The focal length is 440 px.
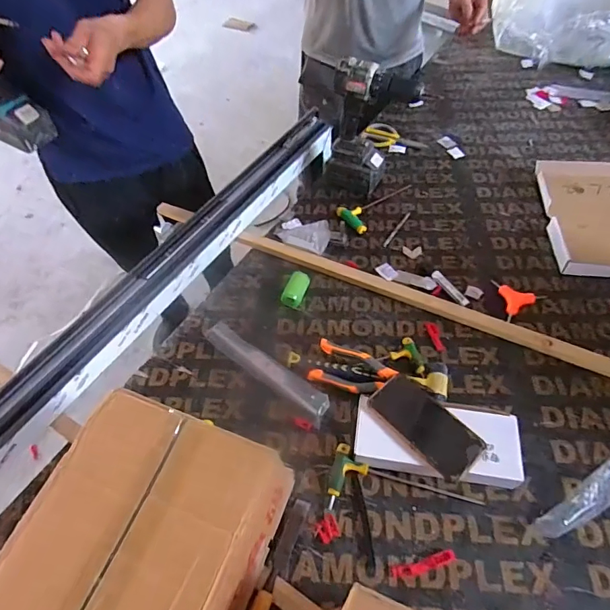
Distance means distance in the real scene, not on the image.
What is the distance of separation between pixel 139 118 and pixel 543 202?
91.9 cm

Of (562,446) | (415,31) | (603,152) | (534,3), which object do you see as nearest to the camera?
(562,446)

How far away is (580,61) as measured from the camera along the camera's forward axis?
4.288 ft

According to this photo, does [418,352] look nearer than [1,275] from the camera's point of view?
Yes

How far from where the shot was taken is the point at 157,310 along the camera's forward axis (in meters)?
0.785

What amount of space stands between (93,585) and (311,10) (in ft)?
4.543

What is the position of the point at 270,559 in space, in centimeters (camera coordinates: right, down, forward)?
(-4.3, 32.1, 55.0)

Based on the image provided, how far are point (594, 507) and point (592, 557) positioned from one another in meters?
0.061

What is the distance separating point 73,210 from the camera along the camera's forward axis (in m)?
1.109

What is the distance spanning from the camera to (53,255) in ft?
7.112

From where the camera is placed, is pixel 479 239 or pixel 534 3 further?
pixel 534 3

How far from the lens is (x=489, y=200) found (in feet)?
3.228

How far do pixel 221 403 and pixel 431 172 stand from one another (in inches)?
29.17

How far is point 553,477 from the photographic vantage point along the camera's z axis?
24.21 inches

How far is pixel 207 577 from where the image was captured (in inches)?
16.25

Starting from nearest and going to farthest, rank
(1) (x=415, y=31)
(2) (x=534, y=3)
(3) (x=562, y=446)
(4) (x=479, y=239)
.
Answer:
(3) (x=562, y=446)
(4) (x=479, y=239)
(1) (x=415, y=31)
(2) (x=534, y=3)

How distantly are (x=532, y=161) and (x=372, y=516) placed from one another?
0.921 metres

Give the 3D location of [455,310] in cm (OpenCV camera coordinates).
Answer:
(27.2, 0.9, 78.8)

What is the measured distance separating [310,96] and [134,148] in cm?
57.6

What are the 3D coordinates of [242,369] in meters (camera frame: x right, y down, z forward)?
(-0.107, 0.109, 0.741)

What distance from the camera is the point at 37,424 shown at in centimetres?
65.5

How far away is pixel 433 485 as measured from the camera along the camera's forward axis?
2.022 feet

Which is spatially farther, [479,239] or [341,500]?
[479,239]
